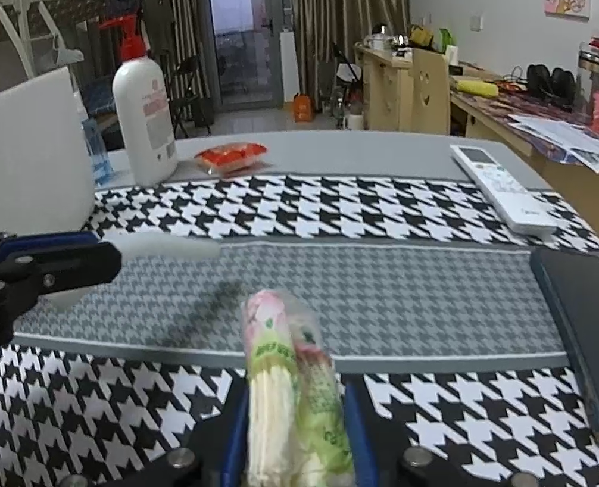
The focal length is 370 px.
What's the z-distance of point (464, 177) from the camera, in cm?
35.9 cm.

What's the z-distance of point (526, 275) from the camera, in cm?
22.3 cm.

What's the z-distance of point (247, 291) from the camera, in cm?
22.3 cm.

What's the z-distance of point (224, 234) from the camera, in cm?
28.1 cm.

